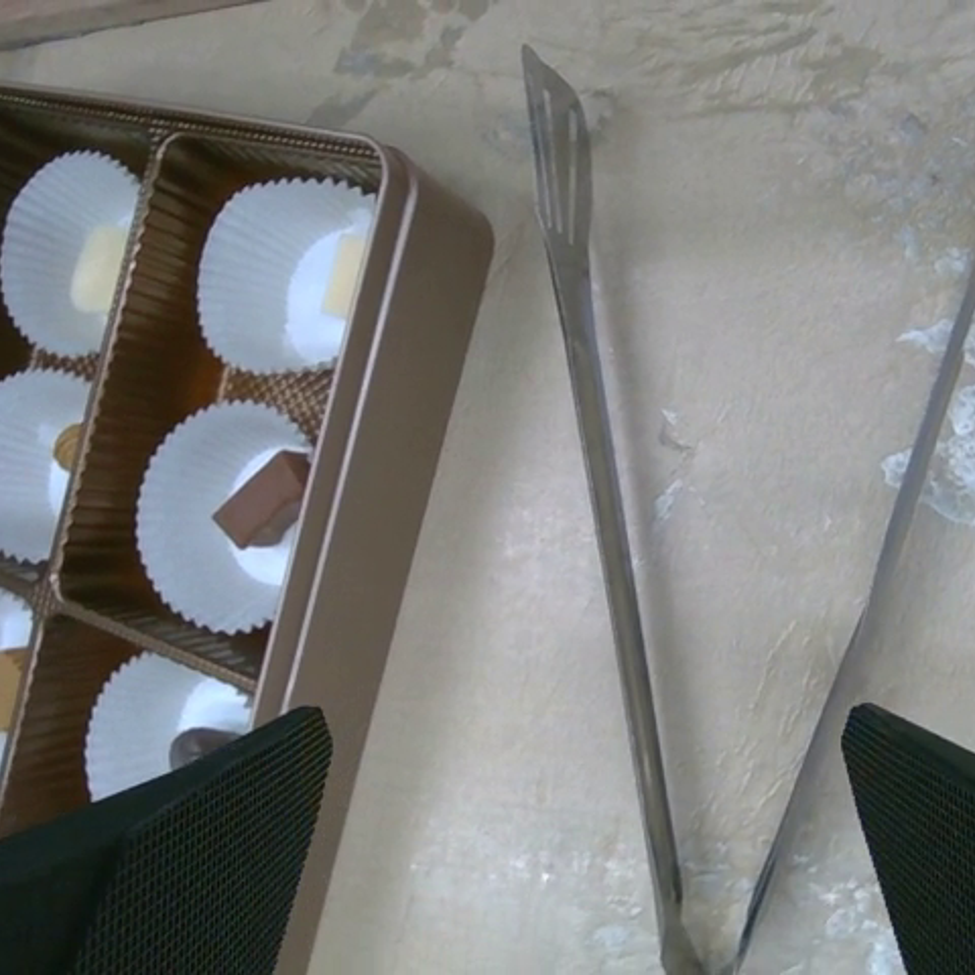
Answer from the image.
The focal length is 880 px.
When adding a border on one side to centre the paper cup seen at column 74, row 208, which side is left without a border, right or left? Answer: Right.
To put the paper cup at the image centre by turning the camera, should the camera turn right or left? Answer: Left.
